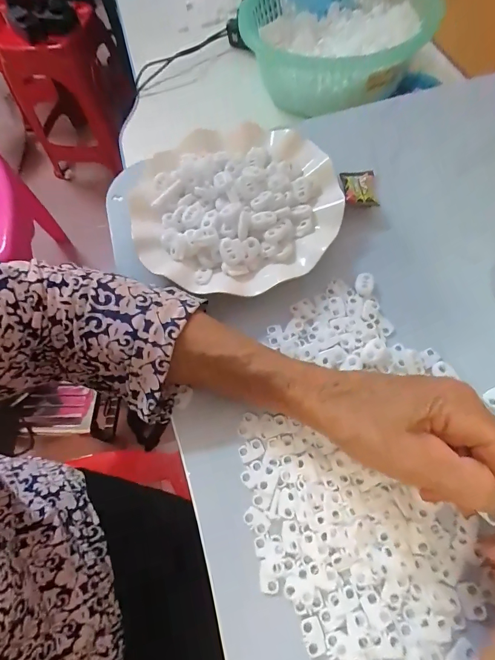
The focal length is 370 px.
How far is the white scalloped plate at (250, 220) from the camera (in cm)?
33.1
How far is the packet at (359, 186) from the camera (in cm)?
34.3
